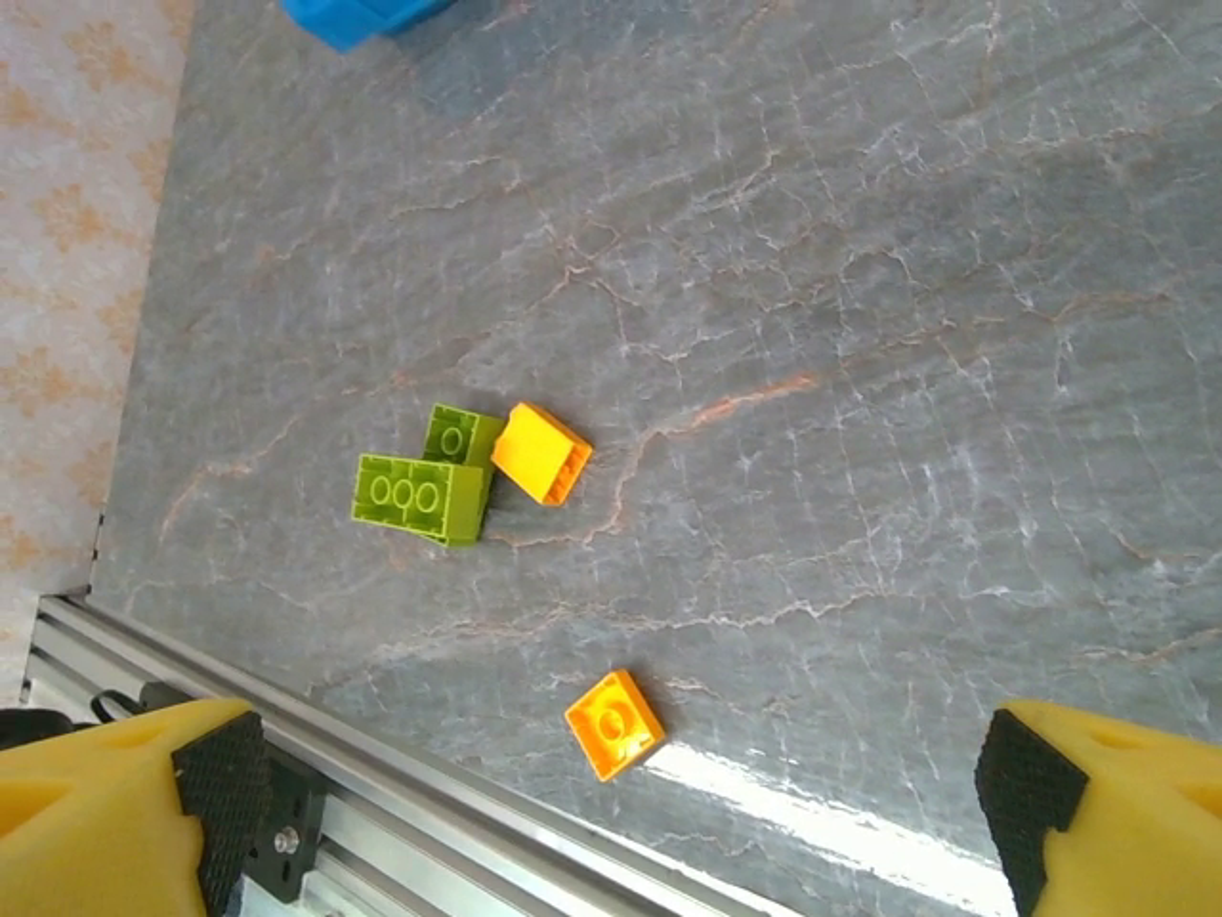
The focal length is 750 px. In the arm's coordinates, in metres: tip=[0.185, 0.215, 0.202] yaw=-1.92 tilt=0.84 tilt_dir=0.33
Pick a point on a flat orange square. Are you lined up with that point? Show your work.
Flat orange square: at (617, 725)
Spot straight below the gripper: (947, 635)
Offset right in the image ~ -0.126 m
Offset up in the image ~ -0.040 m
Image right, in the arm's axes = (cos(yaw), sin(yaw)) = (cos(-1.92), sin(-1.92)) = (-0.342, -0.940)
Image up, in the arm's axes = (-sin(yaw), cos(yaw)) = (0.940, -0.342)
Move = offset right * image right + offset up * image up = -0.126 * (-0.342, -0.940) + (-0.040) * (0.940, -0.342) = (0.005, 0.132) m
Goal = tip + move = (0.185, 0.215) + (0.005, 0.132) = (0.190, 0.347) m
Distance to move = sqrt(0.005**2 + 0.132**2) = 0.132 m
Lined up (within 0.02 m)? 0.132 >= 0.02, so no
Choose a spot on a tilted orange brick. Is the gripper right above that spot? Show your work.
Tilted orange brick: at (541, 453)
Spot straight below the gripper: (947, 635)
Offset right in the image ~ -0.161 m
Offset up in the image ~ 0.073 m
Image right, in the arm's axes = (cos(yaw), sin(yaw)) = (cos(-1.92), sin(-1.92)) = (-0.342, -0.940)
Image up, in the arm's axes = (-sin(yaw), cos(yaw)) = (0.940, -0.342)
Move = offset right * image right + offset up * image up = -0.161 * (-0.342, -0.940) + 0.073 * (0.940, -0.342) = (0.124, 0.126) m
Goal = tip + move = (0.185, 0.215) + (0.124, 0.126) = (0.309, 0.341) m
Distance to move = sqrt(0.124**2 + 0.126**2) = 0.177 m
Lined up (within 0.02 m)? 0.177 >= 0.02, so no
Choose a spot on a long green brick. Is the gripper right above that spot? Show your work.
Long green brick: at (419, 495)
Spot straight below the gripper: (947, 635)
Offset right in the image ~ -0.206 m
Offset up in the image ~ 0.055 m
Image right, in the arm's axes = (cos(yaw), sin(yaw)) = (cos(-1.92), sin(-1.92)) = (-0.342, -0.940)
Image up, in the arm's axes = (-sin(yaw), cos(yaw)) = (0.940, -0.342)
Move = offset right * image right + offset up * image up = -0.206 * (-0.342, -0.940) + 0.055 * (0.940, -0.342) = (0.122, 0.175) m
Goal = tip + move = (0.185, 0.215) + (0.122, 0.175) = (0.307, 0.390) m
Distance to move = sqrt(0.122**2 + 0.175**2) = 0.213 m
Lined up (within 0.02 m)? 0.213 >= 0.02, so no
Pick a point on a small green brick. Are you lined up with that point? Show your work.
Small green brick: at (455, 432)
Spot straight below the gripper: (947, 635)
Offset right in the image ~ -0.211 m
Offset up in the image ~ 0.087 m
Image right, in the arm's axes = (cos(yaw), sin(yaw)) = (cos(-1.92), sin(-1.92)) = (-0.342, -0.940)
Image up, in the arm's axes = (-sin(yaw), cos(yaw)) = (0.940, -0.342)
Move = offset right * image right + offset up * image up = -0.211 * (-0.342, -0.940) + 0.087 * (0.940, -0.342) = (0.154, 0.169) m
Goal = tip + move = (0.185, 0.215) + (0.154, 0.169) = (0.339, 0.384) m
Distance to move = sqrt(0.154**2 + 0.169**2) = 0.229 m
Lined up (within 0.02 m)? 0.229 >= 0.02, so no
